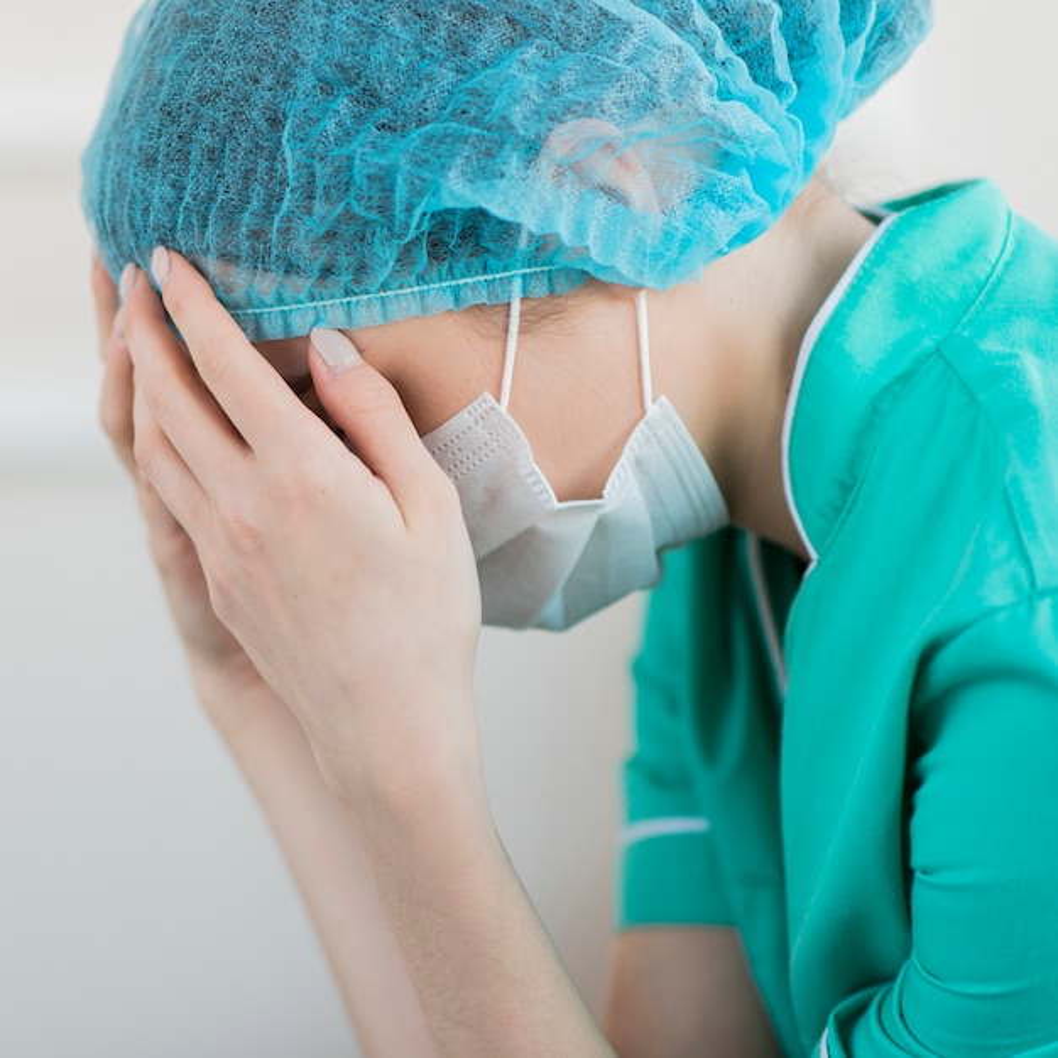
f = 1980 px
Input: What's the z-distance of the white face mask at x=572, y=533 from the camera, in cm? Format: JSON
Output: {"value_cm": 63.3}
